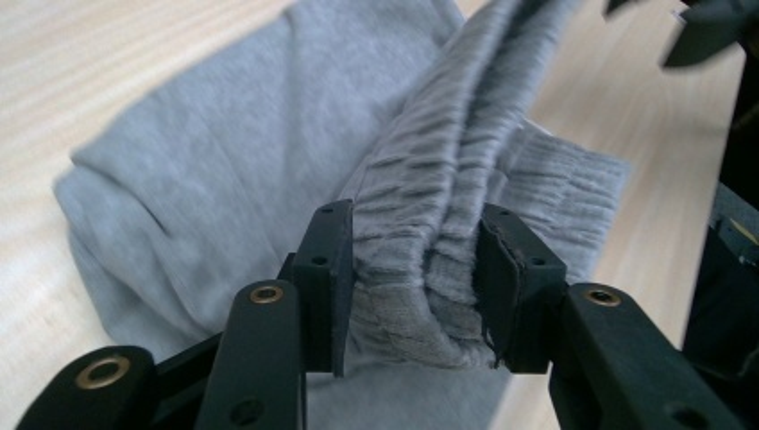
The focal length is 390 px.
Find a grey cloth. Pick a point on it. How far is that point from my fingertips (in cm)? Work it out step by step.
Where the fingertips would meet: at (414, 237), depth ≈ 11.2 cm
Grey cloth: at (362, 104), depth ≈ 19.0 cm
Forward = object depth - fingertip depth = 19.0 - 11.2 = 7.8 cm
Right of the fingertips ≈ -1.8 cm
Down from the fingertips ≈ -6.0 cm
Straight-line distance = sqrt(forward^2 + right^2 + down^2) = sqrt(7.8^2 + (-1.8)^2 + (-6.0)^2) = 10.0 cm
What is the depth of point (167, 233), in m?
0.14
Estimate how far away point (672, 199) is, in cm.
24.3
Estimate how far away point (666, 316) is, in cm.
19.7
